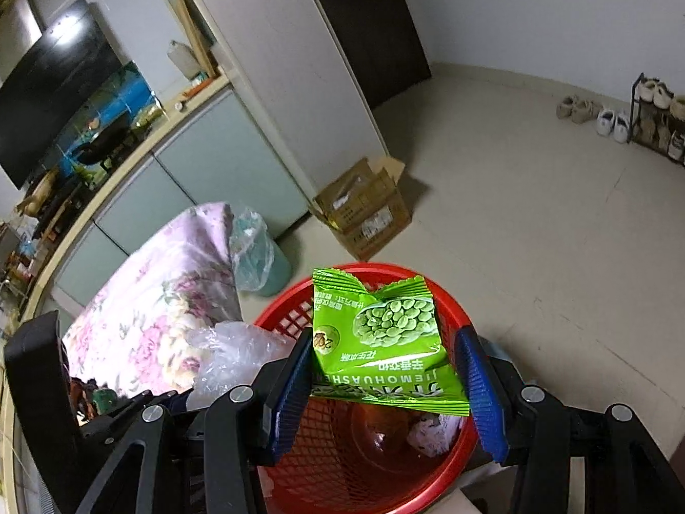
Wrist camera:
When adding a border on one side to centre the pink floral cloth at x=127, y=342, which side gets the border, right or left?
left
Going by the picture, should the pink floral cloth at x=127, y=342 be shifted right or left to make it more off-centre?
left
